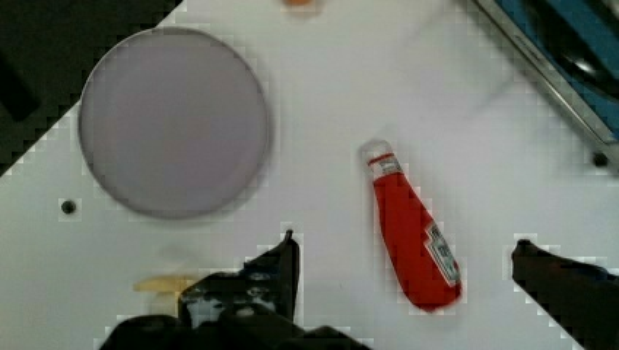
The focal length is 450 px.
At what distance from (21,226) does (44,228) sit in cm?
2.8

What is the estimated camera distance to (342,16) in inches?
21.79

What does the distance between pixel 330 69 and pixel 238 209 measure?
209 millimetres

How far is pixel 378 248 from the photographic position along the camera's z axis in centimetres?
57.5

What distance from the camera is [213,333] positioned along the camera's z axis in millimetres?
99

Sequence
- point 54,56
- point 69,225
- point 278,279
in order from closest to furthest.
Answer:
point 278,279 → point 69,225 → point 54,56

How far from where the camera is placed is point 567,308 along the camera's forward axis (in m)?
0.141

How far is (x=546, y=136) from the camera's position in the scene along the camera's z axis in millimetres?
582

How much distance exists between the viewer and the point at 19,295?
549 mm

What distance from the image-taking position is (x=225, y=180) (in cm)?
56.0

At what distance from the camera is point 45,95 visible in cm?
120.5

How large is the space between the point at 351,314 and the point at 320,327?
1.68 inches

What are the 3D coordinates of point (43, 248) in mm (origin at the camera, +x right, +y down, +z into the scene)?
(-331, 95, 547)

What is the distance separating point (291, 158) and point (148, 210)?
0.185m

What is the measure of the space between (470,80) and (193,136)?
35.2cm

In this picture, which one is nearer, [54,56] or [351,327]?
[351,327]

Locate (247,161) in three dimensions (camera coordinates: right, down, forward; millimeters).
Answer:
(-85, -11, 556)

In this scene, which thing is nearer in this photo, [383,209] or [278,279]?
[278,279]

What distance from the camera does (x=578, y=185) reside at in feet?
1.917

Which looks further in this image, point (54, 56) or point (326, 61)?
point (54, 56)

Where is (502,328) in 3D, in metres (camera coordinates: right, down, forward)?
(0.242, 0.206, 0.587)

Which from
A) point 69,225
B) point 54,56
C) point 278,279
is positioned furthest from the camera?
point 54,56
